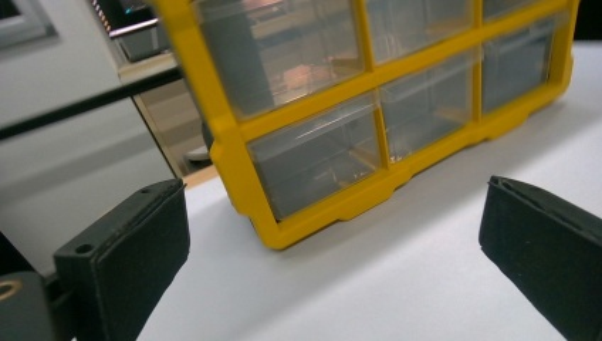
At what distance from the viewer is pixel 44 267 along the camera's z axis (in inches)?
51.10

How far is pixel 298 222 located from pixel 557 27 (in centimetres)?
33.0

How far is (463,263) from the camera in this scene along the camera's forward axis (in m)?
0.21

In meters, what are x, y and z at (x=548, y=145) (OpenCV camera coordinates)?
(0.244, -0.025, 0.302)

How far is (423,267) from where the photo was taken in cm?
22.1

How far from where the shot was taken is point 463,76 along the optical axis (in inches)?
11.83

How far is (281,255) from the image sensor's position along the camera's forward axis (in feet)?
0.89

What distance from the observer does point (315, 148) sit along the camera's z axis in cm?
26.0

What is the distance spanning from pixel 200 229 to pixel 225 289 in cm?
10.1

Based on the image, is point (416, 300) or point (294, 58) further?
point (294, 58)

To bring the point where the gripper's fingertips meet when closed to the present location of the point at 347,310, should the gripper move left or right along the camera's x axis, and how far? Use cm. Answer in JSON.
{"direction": "right", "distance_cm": 2.1}

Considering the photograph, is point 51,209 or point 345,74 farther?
point 51,209

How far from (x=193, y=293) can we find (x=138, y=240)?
217 millimetres

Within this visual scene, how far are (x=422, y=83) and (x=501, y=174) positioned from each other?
0.11 meters

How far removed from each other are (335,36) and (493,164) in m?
0.20

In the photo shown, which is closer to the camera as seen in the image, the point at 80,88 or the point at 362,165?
the point at 362,165

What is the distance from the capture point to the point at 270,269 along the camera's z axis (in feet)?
0.85

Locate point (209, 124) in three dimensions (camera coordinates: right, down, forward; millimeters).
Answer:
(-62, -31, 209)

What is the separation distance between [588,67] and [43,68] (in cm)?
145.8

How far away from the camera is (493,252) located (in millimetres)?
90

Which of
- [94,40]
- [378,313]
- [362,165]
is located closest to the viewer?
[378,313]

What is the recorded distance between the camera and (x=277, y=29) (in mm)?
213

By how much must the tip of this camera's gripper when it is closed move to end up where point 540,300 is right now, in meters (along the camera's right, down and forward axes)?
(0.049, 0.025, -0.038)

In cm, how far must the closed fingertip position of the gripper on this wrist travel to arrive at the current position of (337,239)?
16.6

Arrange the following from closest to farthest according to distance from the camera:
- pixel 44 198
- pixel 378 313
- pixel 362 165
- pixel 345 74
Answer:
pixel 378 313
pixel 345 74
pixel 362 165
pixel 44 198

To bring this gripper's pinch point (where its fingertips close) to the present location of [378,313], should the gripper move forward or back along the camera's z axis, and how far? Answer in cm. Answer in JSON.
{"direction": "forward", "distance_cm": 8.7}

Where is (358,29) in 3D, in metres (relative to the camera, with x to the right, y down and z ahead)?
(0.044, -0.109, 0.237)
